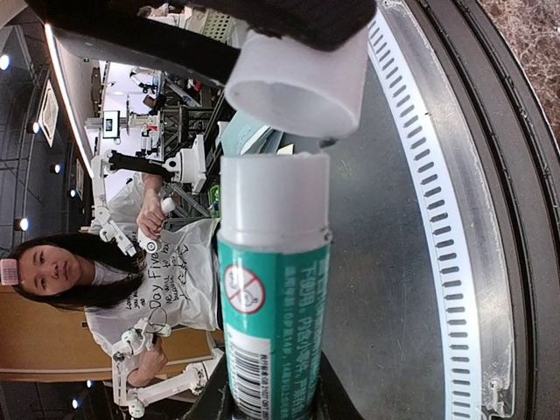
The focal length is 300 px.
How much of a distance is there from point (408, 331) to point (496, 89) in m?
0.220

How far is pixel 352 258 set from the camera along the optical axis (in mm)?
324

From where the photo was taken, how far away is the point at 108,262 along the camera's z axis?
0.834 metres

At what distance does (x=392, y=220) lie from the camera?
0.267 metres

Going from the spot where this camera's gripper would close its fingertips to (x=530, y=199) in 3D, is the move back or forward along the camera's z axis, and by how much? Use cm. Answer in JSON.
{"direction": "forward", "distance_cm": 5.3}

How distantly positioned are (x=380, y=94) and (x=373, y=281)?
0.188 m

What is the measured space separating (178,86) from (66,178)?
10.739 feet

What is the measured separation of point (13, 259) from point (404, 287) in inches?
39.13

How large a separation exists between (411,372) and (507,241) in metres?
0.155

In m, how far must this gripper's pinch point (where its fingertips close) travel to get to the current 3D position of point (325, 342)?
0.315

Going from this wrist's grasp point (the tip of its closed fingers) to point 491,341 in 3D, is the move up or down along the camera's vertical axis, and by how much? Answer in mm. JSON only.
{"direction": "down", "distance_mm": 46}

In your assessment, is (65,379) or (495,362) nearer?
(495,362)

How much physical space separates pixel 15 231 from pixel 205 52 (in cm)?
525.0

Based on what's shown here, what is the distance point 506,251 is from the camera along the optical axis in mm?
164

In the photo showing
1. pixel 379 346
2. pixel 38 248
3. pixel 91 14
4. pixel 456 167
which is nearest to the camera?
pixel 91 14

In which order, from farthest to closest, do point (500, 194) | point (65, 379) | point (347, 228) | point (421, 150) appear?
point (65, 379) → point (347, 228) → point (421, 150) → point (500, 194)

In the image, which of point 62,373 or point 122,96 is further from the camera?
point 122,96

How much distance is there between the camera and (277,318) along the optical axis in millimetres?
53

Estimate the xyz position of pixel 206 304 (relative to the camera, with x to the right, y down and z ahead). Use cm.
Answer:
(-21.6, 31.0, 95.0)

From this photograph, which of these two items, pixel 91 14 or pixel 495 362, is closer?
pixel 91 14

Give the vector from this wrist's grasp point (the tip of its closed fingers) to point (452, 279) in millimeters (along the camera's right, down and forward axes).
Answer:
(144, 3, 112)

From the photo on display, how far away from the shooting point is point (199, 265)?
974 mm

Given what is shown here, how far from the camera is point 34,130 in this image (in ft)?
11.962

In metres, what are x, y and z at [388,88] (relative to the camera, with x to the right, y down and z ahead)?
(0.112, -0.117, 0.257)

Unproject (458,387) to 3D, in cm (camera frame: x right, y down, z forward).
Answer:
(15.7, 14.8, 18.8)

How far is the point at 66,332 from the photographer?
1.830 metres

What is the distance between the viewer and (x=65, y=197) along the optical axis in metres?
4.589
